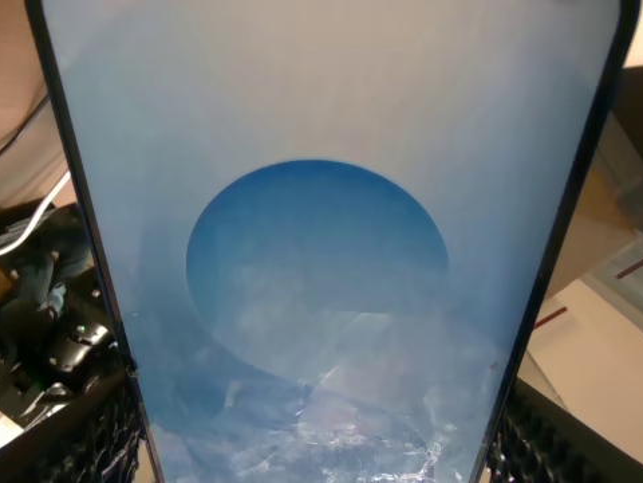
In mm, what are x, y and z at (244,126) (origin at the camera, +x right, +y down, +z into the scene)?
(-11, -17, 63)

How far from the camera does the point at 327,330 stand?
7.8 cm

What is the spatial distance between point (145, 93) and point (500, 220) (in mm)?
56

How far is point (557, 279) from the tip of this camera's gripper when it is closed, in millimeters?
988

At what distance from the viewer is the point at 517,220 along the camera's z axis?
68mm

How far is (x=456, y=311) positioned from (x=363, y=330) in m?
0.017

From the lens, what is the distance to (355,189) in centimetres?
6.7

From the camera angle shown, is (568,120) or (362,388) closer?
(568,120)

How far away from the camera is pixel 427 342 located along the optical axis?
3.11 inches

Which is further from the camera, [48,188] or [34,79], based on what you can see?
[48,188]

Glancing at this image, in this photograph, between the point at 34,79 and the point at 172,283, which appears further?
the point at 34,79

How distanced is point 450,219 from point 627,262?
11.692 feet

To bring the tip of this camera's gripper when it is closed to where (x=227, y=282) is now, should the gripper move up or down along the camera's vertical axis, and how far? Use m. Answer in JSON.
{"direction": "up", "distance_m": 0.027}

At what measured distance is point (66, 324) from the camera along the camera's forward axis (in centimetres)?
44.6

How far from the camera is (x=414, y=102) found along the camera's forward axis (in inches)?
2.40

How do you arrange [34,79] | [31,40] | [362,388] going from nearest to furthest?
[362,388] → [31,40] → [34,79]

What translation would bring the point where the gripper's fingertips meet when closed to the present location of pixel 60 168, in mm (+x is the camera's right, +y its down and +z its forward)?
(-345, -131, 478)

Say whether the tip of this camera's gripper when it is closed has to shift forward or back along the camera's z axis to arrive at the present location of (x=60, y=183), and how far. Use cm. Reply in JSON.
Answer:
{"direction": "forward", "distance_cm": 47.3}

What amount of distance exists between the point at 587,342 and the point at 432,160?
10.699 feet

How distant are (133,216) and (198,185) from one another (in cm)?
1.2

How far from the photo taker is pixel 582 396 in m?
2.564

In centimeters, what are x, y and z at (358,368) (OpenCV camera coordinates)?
(0.7, 2.4, 8.2)

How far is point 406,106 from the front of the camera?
0.200ft

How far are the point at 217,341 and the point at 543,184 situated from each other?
0.199ft

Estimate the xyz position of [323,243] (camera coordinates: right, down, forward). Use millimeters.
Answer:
(0, 0, 71)

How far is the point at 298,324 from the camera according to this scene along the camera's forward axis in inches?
3.07

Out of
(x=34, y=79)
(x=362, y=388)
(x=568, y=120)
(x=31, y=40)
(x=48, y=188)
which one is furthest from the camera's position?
(x=48, y=188)
